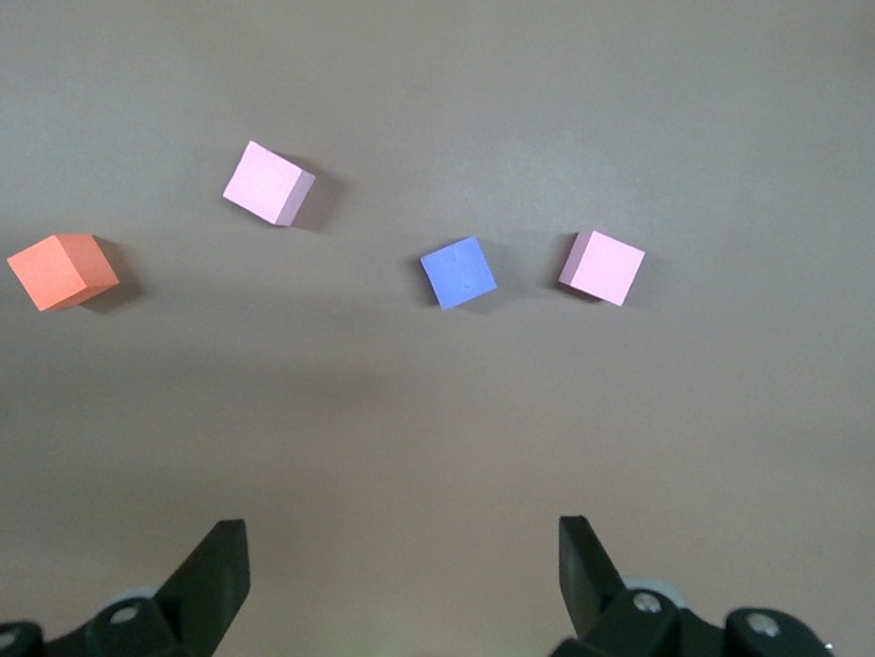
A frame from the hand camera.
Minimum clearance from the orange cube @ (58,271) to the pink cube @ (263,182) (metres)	0.167
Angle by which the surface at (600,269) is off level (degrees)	1
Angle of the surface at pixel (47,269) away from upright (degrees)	89
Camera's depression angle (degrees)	81
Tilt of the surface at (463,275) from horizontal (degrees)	0
